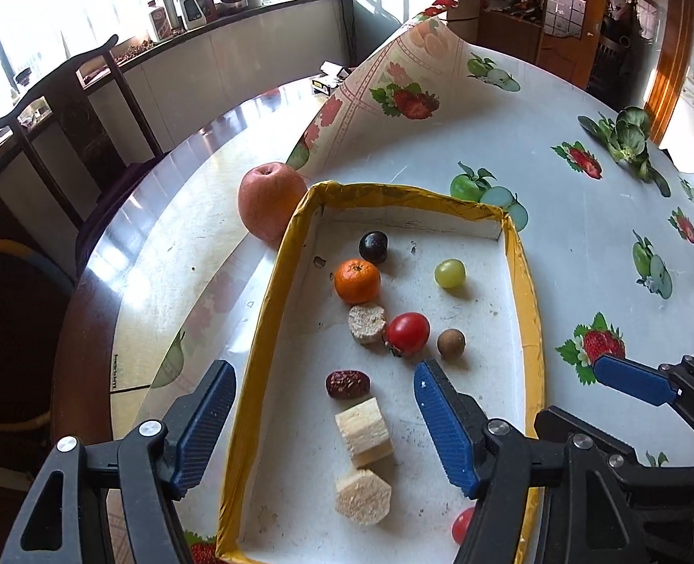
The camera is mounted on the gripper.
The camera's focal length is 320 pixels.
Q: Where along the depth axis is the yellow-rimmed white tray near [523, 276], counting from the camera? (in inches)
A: ~8.8 in.
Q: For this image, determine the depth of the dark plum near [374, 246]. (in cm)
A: ~25.9 cm.
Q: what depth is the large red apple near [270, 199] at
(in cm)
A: ~25.6 cm.
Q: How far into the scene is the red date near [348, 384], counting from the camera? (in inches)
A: ~7.8 in.
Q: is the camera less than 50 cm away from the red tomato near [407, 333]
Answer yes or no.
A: Yes.
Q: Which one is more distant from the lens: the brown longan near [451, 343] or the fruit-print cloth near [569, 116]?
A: The fruit-print cloth.
